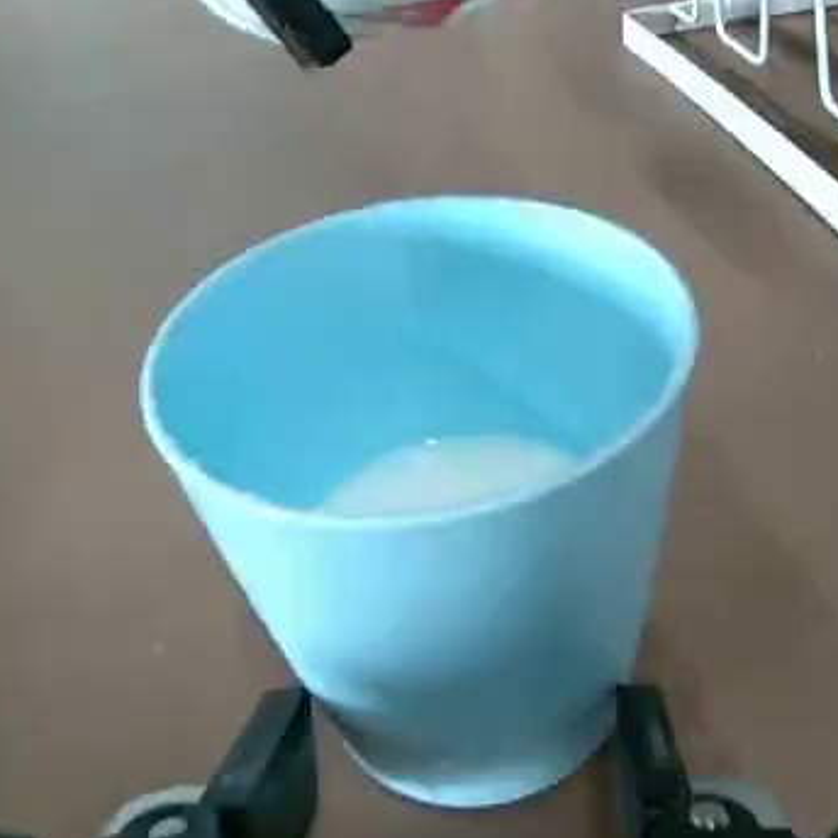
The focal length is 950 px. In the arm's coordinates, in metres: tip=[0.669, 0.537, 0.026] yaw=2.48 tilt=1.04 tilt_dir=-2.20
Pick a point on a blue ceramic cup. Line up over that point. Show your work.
Blue ceramic cup: pixel (427, 488)
Spot straight below the gripper: (482, 778)
Error right in the image ≈ -0.006 m
Error up in the image ≈ 0.032 m
Image right, in the arm's axes = (cos(yaw), sin(yaw)) = (cos(2.48), sin(2.48)) = (-0.789, 0.614)
Image up, in the arm's axes = (-sin(yaw), cos(yaw)) = (-0.614, -0.789)
Move = error right × image right + error up × image up = -0.006 × (-0.789, 0.614) + 0.032 × (-0.614, -0.789) = (-0.015, -0.029) m
Target = tip + move = (0.669, 0.537) + (-0.015, -0.029) = (0.654, 0.508) m
Length of the move = √((-0.015)² + (-0.029)²) = 0.033 m
Lined up already (within 0.02 m)? 0.033 ≥ 0.02, so no
